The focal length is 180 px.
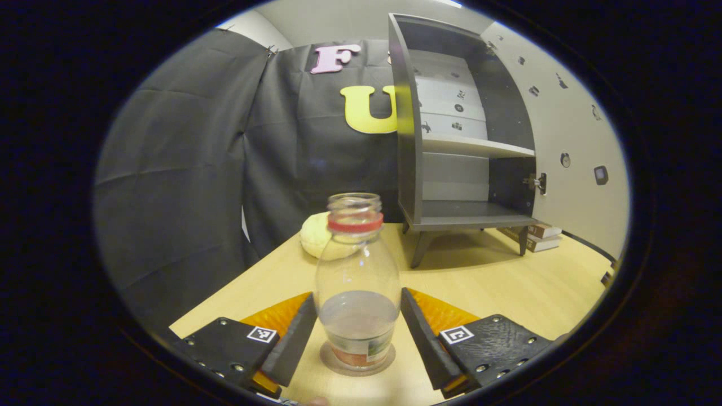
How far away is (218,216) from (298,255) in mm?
461

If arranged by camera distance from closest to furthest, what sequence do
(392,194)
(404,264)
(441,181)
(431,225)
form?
(431,225) < (404,264) < (441,181) < (392,194)

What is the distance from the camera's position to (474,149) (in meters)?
0.414

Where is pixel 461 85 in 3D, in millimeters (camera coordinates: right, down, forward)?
(452, -611, 522)

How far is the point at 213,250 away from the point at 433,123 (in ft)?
3.603

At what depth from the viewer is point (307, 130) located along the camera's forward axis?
2.519ft

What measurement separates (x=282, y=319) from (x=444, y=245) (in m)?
0.598

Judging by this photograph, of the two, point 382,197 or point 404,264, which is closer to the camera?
point 404,264

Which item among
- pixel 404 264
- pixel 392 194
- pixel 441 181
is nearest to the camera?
pixel 404 264

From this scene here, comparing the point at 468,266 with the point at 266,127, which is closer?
the point at 468,266

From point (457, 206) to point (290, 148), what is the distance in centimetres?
77.4

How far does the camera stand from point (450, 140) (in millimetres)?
347

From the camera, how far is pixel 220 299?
270 mm

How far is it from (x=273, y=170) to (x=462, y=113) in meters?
0.917

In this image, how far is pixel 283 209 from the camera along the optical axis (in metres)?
0.830

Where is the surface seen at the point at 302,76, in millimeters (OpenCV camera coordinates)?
(-324, -836, 727)

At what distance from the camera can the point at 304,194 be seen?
0.835m

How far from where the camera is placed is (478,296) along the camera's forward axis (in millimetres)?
294

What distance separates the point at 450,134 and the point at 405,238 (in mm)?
495

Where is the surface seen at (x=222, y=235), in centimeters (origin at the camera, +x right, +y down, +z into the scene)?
(-63.0, 15.1, 64.7)

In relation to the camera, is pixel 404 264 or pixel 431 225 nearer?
pixel 431 225

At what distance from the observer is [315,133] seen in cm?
76.7

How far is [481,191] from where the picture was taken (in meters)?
0.628
